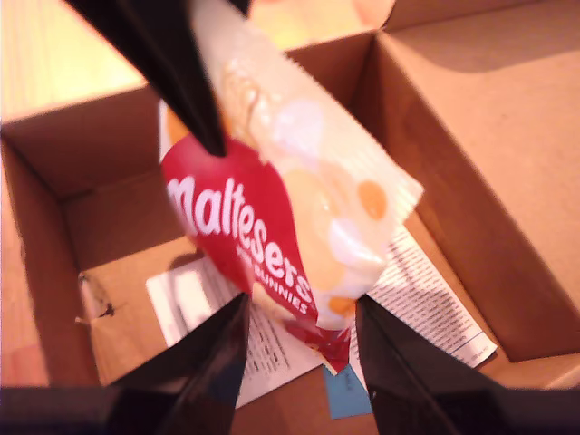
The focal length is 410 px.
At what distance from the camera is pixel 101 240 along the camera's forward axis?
230mm

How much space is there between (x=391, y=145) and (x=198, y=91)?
155 millimetres

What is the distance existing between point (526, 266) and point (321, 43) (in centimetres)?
15.4

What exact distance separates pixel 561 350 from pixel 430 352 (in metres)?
0.139

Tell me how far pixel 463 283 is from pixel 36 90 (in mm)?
294

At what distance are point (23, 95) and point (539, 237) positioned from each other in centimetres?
30.9

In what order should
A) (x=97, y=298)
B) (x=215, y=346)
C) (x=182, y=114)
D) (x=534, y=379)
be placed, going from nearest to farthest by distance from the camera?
(x=215, y=346) < (x=182, y=114) < (x=534, y=379) < (x=97, y=298)

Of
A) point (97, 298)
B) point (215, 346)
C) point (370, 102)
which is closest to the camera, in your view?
point (215, 346)

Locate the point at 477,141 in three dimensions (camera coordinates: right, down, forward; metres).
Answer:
(0.092, -0.039, 0.208)

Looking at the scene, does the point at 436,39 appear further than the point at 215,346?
Yes

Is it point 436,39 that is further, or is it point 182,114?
point 436,39

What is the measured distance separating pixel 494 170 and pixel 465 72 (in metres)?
0.064

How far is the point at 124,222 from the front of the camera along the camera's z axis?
0.235 m

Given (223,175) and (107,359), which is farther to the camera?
(107,359)

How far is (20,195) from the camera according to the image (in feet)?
0.594

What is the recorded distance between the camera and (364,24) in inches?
12.72

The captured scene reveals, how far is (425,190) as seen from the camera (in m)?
0.245

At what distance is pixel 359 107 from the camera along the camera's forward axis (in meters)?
0.281

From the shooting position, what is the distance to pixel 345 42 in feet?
0.758

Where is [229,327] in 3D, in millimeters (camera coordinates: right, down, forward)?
(-17, 27, 104)

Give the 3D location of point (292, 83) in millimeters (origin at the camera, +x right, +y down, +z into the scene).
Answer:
(-1, -40, 119)

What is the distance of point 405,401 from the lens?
8.9cm

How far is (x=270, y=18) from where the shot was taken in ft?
1.034
